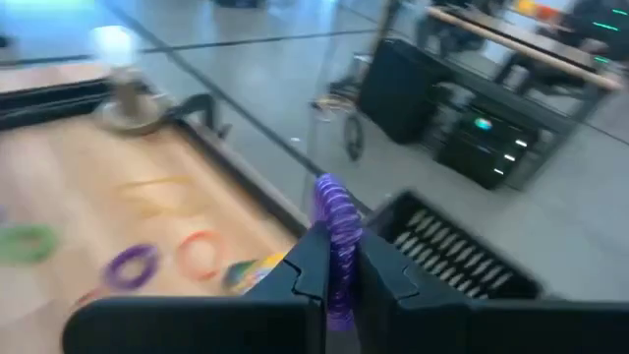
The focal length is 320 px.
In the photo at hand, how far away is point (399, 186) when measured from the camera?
2015 millimetres

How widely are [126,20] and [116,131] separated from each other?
121.81 inches

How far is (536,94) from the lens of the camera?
7.550 feet

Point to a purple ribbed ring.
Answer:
[335, 212]

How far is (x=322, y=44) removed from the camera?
3.684 metres

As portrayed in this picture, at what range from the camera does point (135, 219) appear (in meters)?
0.403

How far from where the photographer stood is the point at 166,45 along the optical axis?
2.734m

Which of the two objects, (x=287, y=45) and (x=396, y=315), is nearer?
(x=396, y=315)

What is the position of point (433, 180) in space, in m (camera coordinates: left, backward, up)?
(-0.822, -2.147, -0.012)

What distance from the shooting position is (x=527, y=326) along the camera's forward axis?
0.035 m

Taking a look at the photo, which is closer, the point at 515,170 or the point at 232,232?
the point at 232,232

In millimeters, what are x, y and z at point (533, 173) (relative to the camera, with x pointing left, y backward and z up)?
(-1603, -2285, 37)

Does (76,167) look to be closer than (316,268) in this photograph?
No

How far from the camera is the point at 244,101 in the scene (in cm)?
233.9

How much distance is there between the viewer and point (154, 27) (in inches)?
116.75

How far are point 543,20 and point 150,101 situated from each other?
9.467ft

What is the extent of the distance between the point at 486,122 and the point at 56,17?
135.74 inches

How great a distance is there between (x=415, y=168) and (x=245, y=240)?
6.431 feet
